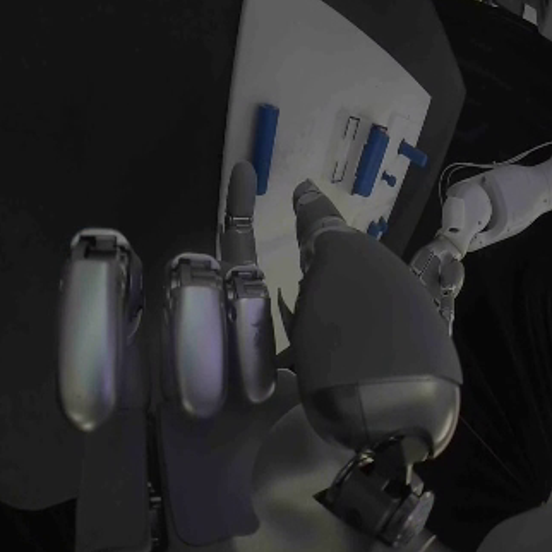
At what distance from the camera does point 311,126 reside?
17.5 cm

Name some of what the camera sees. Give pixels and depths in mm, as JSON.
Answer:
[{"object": "slim bar", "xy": [264, 144], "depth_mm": 139}]

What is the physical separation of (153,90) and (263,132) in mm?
70

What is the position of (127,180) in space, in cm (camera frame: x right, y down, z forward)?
(-8.6, -4.2, 11.1)

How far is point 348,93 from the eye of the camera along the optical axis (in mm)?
180

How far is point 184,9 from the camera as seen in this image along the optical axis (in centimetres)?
7.8

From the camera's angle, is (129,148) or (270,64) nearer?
(129,148)

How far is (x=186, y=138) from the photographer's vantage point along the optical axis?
0.396 feet

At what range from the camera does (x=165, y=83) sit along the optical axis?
96mm

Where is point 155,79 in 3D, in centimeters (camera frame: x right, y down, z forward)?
(-6.4, -8.0, 9.1)

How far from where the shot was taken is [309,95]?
15.6 cm

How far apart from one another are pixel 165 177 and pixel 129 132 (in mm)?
32

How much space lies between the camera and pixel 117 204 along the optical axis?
0.114m

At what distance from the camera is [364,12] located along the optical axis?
0.140 metres

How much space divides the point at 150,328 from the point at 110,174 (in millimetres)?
113

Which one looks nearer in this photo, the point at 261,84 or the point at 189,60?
the point at 189,60

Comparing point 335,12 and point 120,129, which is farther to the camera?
point 335,12

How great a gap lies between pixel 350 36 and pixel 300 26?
6.1 centimetres
